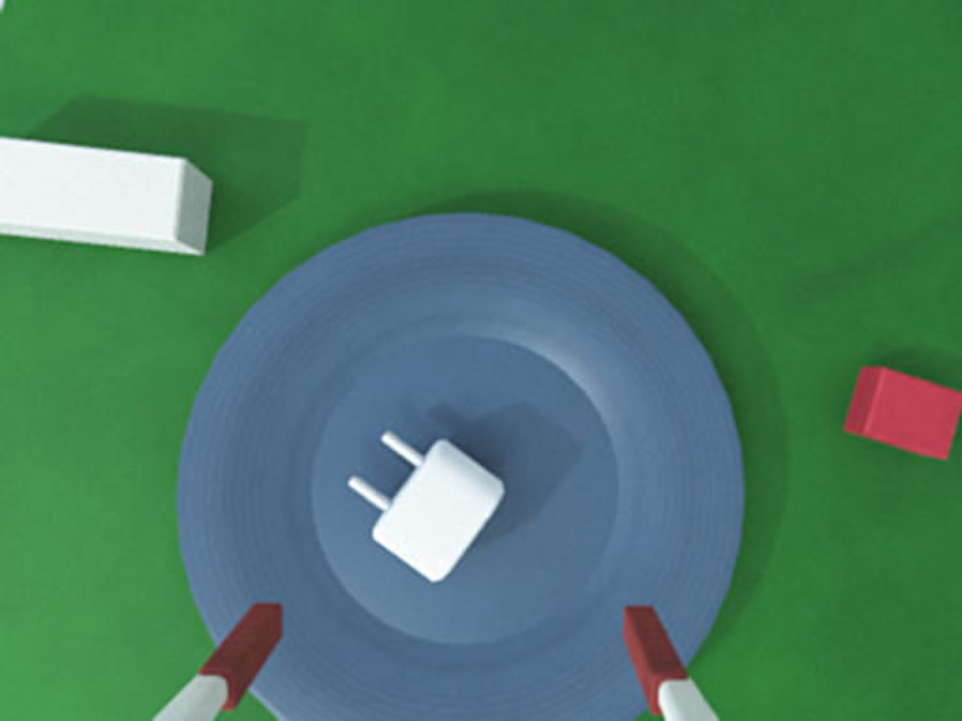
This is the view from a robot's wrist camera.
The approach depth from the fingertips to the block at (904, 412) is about 11.6 cm.
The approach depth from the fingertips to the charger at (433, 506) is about 8.1 cm.
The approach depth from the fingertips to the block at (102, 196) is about 8.3 cm.
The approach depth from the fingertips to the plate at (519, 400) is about 11.3 cm.
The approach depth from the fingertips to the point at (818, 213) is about 13.6 cm.
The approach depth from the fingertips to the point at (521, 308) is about 11.1 cm.
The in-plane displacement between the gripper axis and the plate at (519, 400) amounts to 1.7 cm to the right and 2.8 cm up.
